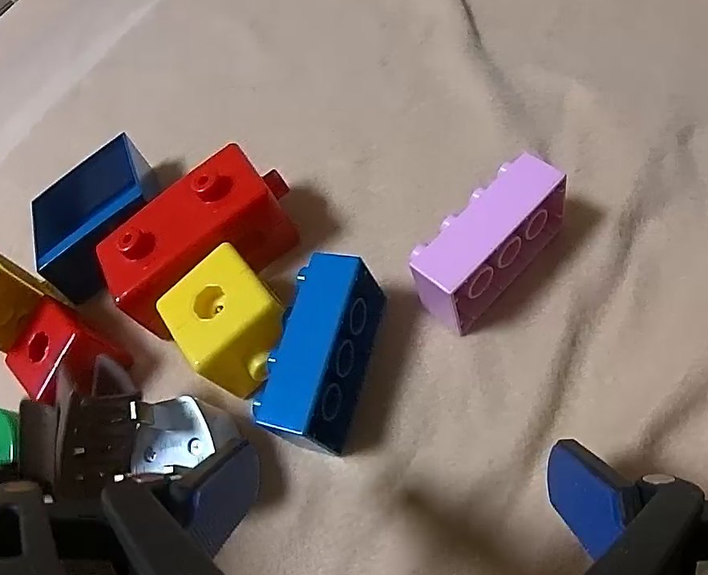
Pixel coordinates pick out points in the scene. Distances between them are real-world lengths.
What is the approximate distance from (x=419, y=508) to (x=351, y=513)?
0.075ft

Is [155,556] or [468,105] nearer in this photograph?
[155,556]

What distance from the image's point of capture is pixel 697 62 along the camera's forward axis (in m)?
0.253

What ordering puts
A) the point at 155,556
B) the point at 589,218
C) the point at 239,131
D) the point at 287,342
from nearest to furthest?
1. the point at 155,556
2. the point at 287,342
3. the point at 589,218
4. the point at 239,131

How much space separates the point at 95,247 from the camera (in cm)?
24.6

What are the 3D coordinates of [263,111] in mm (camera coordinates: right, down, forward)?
(-48, -91, 300)

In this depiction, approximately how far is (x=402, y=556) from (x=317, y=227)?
0.133 meters

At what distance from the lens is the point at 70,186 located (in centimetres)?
27.8

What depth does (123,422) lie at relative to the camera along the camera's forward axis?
0.608ft

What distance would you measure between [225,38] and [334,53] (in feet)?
0.314

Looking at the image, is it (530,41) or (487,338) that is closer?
(487,338)

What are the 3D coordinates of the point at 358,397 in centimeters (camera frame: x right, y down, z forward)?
(0.1, 3.7, 20.1)

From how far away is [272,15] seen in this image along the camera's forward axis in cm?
35.6

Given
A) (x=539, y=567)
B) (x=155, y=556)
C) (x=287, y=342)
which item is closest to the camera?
(x=155, y=556)

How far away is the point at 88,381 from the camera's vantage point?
0.221 m

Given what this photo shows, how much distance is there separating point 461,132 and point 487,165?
2.4 centimetres

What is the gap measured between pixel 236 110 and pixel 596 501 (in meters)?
0.272

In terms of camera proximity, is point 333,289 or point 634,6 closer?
point 333,289

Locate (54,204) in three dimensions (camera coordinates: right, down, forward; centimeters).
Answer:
(-15.3, -4.2, 27.6)

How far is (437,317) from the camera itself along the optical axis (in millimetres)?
209

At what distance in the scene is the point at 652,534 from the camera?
68 millimetres

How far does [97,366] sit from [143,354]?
0.079 ft

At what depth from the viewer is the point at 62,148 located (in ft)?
1.170
